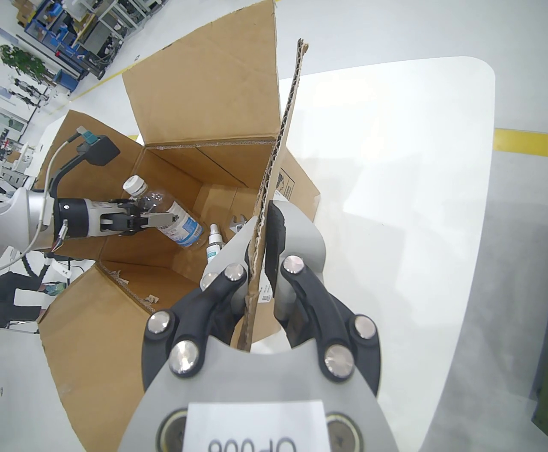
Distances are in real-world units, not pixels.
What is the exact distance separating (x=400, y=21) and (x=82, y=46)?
547.3 centimetres

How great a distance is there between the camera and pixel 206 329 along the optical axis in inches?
2.56

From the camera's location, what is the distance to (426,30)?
1.089 metres

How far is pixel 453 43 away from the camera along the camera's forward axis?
3.260ft

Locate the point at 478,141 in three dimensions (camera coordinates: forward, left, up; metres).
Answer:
(0.258, -0.290, 0.102)

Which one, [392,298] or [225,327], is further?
[392,298]

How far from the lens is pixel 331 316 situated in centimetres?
6.7

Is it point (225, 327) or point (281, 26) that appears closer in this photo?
point (225, 327)

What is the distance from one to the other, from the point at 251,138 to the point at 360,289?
0.243m

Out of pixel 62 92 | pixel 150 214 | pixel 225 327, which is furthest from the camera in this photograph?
pixel 62 92

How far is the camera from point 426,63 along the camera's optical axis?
321 mm

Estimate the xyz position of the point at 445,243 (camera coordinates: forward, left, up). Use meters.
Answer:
(0.246, -0.226, -0.036)

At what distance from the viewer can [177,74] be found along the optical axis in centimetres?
21.5

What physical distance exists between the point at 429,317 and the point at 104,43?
20.388ft

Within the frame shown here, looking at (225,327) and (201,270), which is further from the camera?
(201,270)

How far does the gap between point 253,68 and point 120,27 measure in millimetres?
5975

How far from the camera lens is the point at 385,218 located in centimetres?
28.9

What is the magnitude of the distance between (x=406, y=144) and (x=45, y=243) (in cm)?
50.8

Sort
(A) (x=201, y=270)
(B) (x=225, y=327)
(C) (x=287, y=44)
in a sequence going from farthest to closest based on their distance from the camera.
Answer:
(C) (x=287, y=44)
(A) (x=201, y=270)
(B) (x=225, y=327)

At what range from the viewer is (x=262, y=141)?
21.4 centimetres

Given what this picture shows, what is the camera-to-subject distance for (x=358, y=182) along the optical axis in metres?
0.322

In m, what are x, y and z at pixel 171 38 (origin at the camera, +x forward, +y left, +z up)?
(2.690, 1.343, 2.465)

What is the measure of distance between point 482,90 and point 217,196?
491 millimetres
